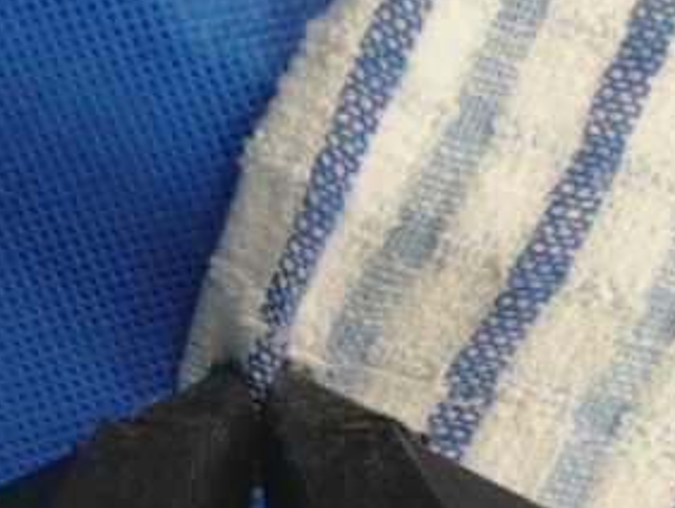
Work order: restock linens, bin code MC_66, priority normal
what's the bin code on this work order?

The bin code is MC_66.

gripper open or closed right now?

Looks nearly closed.

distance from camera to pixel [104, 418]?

About 14.8 centimeters.

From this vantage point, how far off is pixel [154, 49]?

About 15.0 centimeters.

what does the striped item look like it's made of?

It looks like woven terry-style fabric, probably cotton.

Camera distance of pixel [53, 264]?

About 14.8 centimeters.

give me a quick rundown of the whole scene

Close-up of a cream cloth with blue stripes filling the right side of the view. On the left is a bright blue surface with a fine mesh-like texture. Two dark gripper fingers come in from the bottom, with their tips at the edge of the cloth.

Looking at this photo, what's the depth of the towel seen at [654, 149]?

About 15.4 centimeters.

